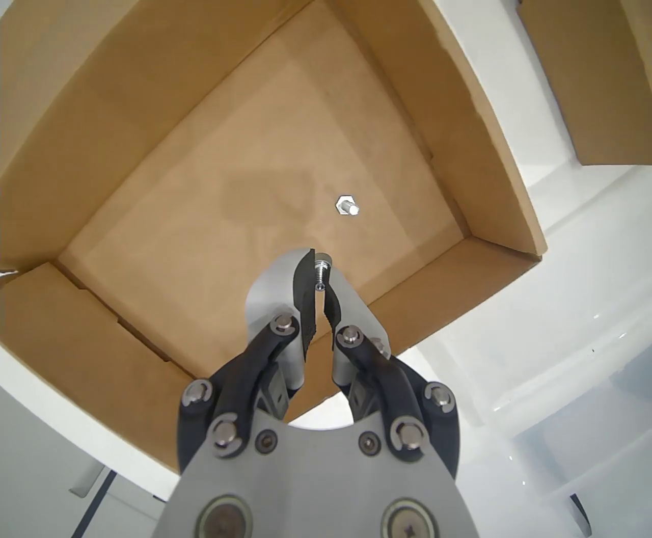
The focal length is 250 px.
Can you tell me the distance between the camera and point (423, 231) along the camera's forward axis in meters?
0.20

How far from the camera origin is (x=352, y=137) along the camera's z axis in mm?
173

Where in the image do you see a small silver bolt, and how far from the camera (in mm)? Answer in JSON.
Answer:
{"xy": [321, 276], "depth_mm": 133}

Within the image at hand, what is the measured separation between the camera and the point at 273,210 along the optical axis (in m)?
0.19

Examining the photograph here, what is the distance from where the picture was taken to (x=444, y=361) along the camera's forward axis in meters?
0.25

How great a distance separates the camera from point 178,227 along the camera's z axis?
19.0cm

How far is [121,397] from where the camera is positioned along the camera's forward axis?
0.18 metres

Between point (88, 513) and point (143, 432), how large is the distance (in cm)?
51.6

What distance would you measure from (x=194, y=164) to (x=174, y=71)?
0.06 m

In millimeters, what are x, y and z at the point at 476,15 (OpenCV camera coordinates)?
(110, -179, 150)

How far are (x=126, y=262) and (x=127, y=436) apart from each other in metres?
0.14

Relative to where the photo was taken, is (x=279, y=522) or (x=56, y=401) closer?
(x=279, y=522)

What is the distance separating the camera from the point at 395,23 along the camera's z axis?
11.8 cm

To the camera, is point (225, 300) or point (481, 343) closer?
point (225, 300)

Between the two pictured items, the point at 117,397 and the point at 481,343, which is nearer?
the point at 117,397

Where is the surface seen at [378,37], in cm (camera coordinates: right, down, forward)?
(3.6, -14.0, 13.7)

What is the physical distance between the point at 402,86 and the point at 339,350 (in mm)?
168

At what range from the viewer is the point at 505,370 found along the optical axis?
25.6 centimetres
